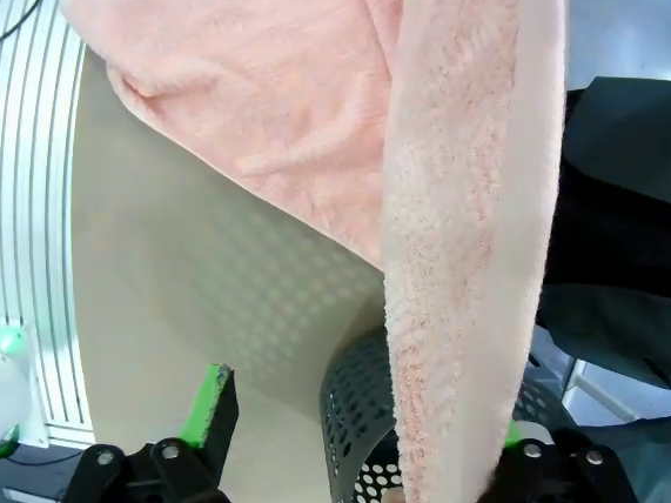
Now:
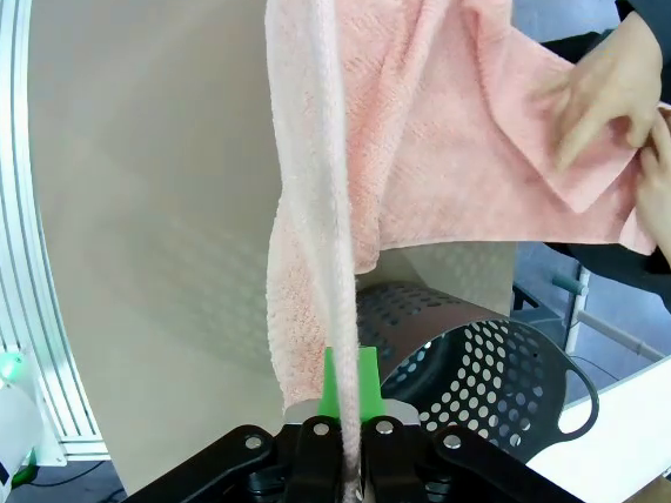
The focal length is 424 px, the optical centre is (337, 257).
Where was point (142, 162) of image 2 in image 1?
[184, 164]
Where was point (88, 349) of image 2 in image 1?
[95, 340]
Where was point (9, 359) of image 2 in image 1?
[10, 332]
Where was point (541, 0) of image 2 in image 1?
[584, 62]
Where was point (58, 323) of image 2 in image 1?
[65, 307]
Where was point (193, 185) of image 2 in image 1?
[230, 195]
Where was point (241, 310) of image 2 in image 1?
[257, 328]
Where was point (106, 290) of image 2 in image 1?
[124, 285]
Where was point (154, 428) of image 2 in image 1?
[147, 429]
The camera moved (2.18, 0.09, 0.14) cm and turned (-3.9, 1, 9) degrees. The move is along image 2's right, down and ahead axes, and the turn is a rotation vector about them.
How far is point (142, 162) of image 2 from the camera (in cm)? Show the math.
In image 1: (184, 164)
Lens distortion: too large to triangulate
Depth ≈ 40.8 cm
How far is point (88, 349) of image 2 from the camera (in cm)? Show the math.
In image 1: (95, 340)
Lens distortion: too large to triangulate
Depth ≈ 44.0 cm
